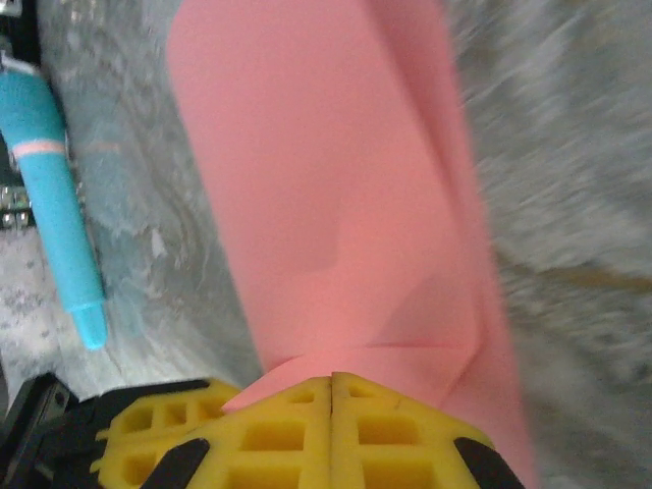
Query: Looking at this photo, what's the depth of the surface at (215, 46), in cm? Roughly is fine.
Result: ~15 cm
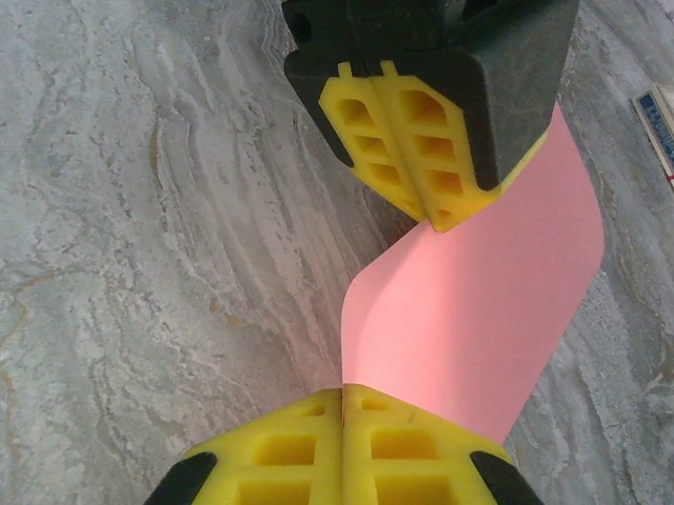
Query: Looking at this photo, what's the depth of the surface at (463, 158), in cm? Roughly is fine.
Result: ~10 cm
